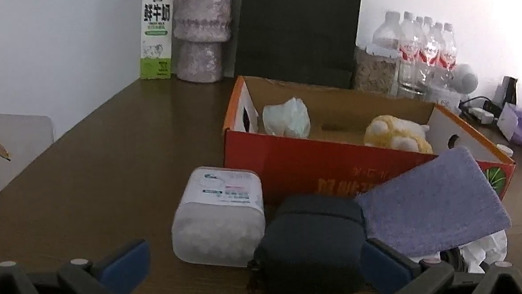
Q1. To slip past the milk carton seen at (157, 30) without contact, should the gripper travel along the right or left part of the frame?
A1. Right.

Q2. Which way in the image would the black pouch need to slide to cover the yellow plush toy, left or right?
A2. Right.

Q3. Which way does the yellow plush toy travel if it's shoved inward, toward the photo's middle, left or right?
A3. Left.

Q4. If a torch held at the camera lights two identical objects, which ends up lit more strongly, the black pouch or the yellow plush toy?
A4. The black pouch.

